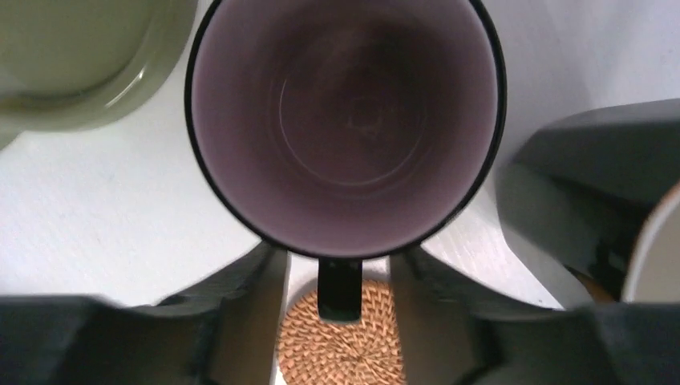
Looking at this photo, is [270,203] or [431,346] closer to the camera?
[431,346]

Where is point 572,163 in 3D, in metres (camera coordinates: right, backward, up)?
(0.074, -0.111, 0.010)

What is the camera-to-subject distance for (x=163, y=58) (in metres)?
0.17

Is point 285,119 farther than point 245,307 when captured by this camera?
Yes

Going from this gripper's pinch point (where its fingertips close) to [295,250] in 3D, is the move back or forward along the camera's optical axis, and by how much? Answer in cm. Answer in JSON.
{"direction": "back", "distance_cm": 4.7}

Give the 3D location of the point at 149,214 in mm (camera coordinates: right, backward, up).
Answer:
(-110, -196, -13)

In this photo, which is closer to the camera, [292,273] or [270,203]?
[270,203]

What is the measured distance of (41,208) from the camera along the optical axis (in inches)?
7.85

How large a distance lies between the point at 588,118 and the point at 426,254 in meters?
0.09

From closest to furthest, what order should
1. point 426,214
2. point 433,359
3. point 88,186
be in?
point 433,359 → point 426,214 → point 88,186

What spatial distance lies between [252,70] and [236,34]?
0.079ft

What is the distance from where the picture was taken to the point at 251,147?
0.13 metres

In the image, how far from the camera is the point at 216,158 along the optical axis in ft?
0.33

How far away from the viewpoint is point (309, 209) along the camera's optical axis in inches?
5.21

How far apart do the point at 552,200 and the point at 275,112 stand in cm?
11.8

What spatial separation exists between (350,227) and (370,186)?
0.05 meters

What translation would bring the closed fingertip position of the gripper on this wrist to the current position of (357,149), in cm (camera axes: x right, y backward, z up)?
(0.9, -2.4, 3.8)

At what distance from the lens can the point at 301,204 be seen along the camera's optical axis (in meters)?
0.13

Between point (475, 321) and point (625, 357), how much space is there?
0.02 metres

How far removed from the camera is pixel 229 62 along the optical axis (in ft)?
0.35

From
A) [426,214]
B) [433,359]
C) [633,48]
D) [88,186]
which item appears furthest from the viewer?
[88,186]

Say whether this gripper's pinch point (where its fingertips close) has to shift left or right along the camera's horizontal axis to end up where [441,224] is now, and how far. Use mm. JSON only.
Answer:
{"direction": "right", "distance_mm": 30}

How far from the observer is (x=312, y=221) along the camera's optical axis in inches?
4.77

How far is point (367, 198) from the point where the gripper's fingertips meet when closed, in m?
0.02

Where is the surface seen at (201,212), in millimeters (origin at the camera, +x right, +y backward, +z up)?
(-79, -194, -11)

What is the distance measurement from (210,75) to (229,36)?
1.3 centimetres

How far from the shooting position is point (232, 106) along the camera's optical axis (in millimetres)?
116
